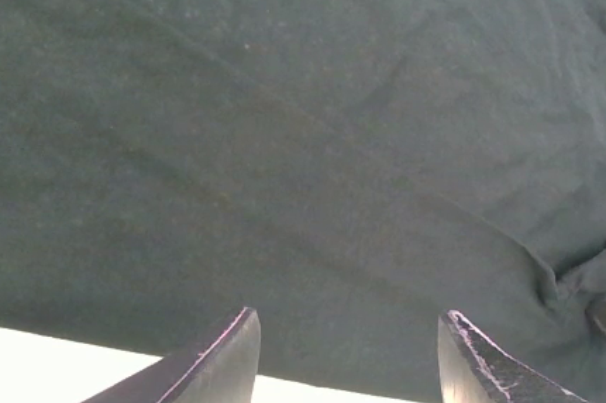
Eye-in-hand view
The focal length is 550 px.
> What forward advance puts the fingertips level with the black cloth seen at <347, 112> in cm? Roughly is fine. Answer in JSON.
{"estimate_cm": 16}
